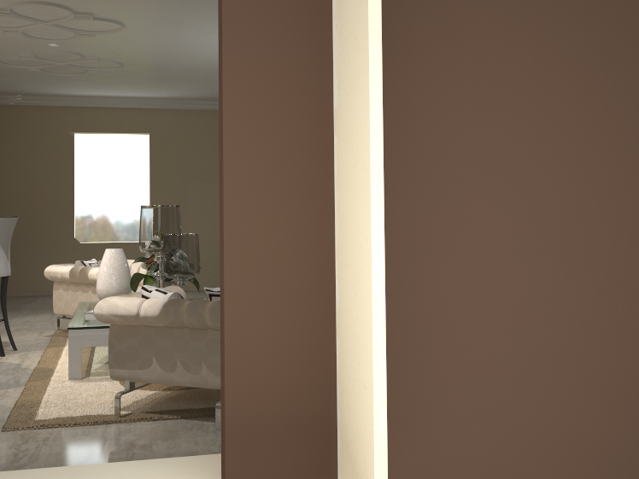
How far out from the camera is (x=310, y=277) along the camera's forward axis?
927 mm

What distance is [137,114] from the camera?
9168 mm

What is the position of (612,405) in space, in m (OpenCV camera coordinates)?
(0.39, 0.22, 1.04)

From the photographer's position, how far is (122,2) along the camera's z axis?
16.4 feet

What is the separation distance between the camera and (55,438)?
3.22 meters

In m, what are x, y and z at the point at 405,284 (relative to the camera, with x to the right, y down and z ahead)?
(0.11, 0.06, 0.96)

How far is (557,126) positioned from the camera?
101 cm

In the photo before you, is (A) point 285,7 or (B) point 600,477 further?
(B) point 600,477

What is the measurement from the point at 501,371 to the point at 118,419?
2796 millimetres

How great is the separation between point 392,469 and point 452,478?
0.08 metres

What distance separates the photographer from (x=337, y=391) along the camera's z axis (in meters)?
0.94

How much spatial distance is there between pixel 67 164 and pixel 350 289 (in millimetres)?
8722

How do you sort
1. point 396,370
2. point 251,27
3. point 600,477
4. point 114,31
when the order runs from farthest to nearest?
point 114,31 → point 600,477 → point 396,370 → point 251,27

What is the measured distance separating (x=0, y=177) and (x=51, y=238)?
0.93 metres

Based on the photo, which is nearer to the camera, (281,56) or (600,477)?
(281,56)

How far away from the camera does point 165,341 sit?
3.48 meters

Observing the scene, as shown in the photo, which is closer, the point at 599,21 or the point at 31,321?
the point at 599,21

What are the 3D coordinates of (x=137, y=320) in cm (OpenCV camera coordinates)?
(-84, 37, 349)

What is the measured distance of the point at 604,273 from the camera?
103 centimetres

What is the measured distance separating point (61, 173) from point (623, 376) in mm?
8723

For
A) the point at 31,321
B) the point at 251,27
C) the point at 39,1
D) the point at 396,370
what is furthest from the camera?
the point at 31,321

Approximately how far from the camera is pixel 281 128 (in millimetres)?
911

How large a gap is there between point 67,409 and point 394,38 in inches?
125
